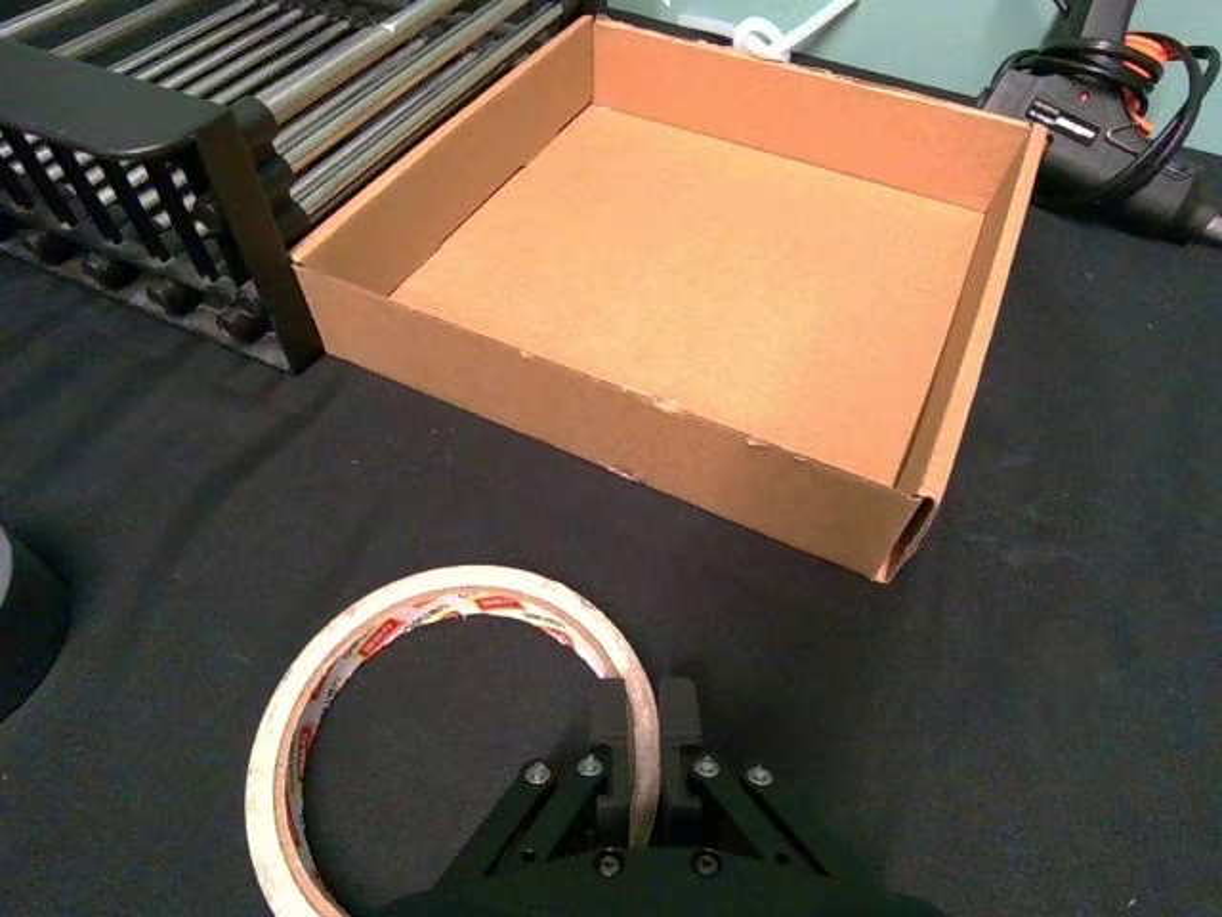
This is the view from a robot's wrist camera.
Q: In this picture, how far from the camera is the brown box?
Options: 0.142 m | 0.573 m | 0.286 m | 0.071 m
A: 0.286 m
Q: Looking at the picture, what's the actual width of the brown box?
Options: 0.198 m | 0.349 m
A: 0.198 m
